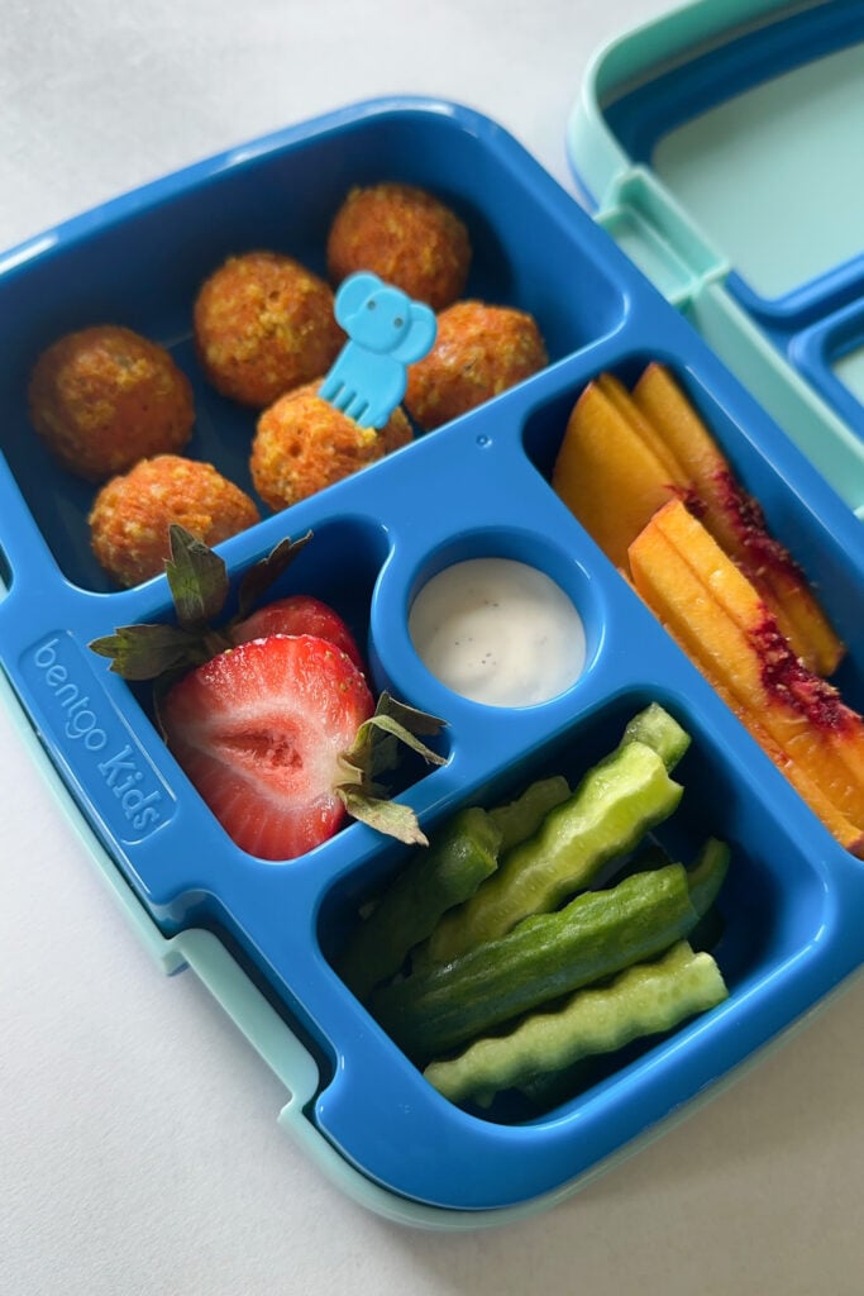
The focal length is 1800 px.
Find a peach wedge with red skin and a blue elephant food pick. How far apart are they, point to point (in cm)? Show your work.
Peach wedge with red skin: at (739, 522), depth ~ 35.2 cm
Blue elephant food pick: at (376, 347), depth ~ 34.2 cm
Gap across the image ~ 7.8 cm
Depth gap = 35.2 - 34.2 = 1.0 cm
Distance = sqrt(gap across the image**2 + depth gap**2) = sqrt(7.8**2 + 1.0**2) = 7.9 cm
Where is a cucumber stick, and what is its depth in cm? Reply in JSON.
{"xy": [536, 963], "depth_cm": 30.9}
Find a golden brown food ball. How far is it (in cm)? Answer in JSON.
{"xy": [158, 506], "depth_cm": 34.1}
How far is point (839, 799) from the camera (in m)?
0.334
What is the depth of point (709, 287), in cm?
37.7
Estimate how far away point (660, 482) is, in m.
0.351
